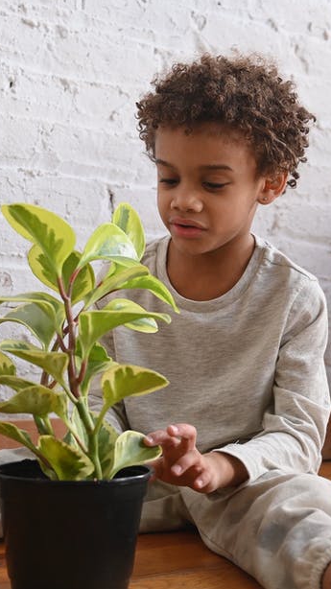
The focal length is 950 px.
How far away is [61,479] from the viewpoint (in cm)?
104

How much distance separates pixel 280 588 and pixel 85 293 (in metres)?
0.42

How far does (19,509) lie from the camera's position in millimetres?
1030

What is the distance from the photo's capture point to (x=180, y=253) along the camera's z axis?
1.53m

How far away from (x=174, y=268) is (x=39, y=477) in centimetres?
51

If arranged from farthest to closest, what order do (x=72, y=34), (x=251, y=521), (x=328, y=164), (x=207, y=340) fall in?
(x=328, y=164) > (x=72, y=34) > (x=207, y=340) > (x=251, y=521)

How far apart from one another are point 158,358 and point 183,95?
41 centimetres

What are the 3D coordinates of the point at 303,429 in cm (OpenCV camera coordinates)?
(20, 19, 137)

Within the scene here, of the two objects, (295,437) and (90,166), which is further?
(90,166)

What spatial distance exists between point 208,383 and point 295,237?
2.43 ft

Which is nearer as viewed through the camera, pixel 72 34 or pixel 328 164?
pixel 72 34

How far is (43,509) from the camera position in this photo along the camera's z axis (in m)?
1.01

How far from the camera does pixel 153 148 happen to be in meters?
1.55

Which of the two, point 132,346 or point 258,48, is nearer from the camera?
point 132,346

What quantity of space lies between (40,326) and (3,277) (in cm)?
63

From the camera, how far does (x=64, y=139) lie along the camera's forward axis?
175cm

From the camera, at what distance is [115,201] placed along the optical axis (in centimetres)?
182

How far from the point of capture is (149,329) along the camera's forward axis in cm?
112

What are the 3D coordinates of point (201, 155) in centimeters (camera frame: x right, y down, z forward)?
(5, -20, 138)

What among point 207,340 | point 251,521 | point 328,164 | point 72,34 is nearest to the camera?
point 251,521

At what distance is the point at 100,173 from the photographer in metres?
1.80

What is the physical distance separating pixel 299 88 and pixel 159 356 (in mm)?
883

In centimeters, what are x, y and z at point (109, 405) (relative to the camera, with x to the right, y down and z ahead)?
(-6, 12, 103)
